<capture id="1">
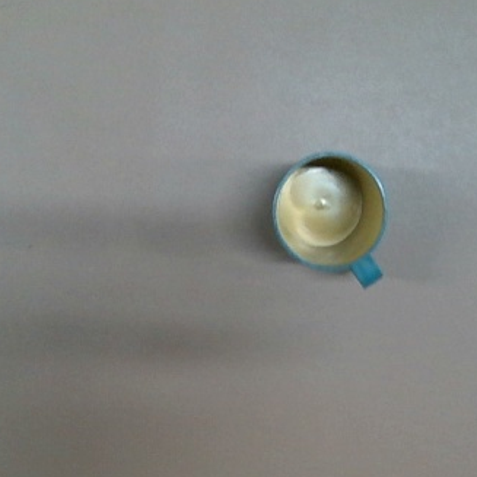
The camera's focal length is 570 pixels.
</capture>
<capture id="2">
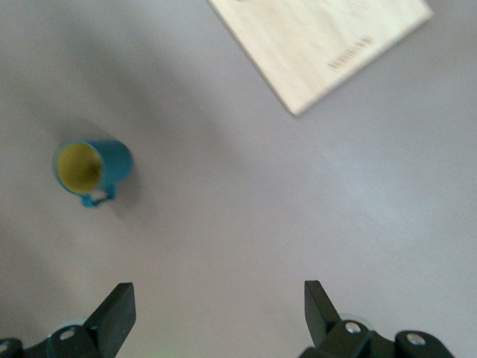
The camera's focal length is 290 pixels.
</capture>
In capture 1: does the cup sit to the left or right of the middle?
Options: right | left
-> right
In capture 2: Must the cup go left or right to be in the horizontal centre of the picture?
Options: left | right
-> right
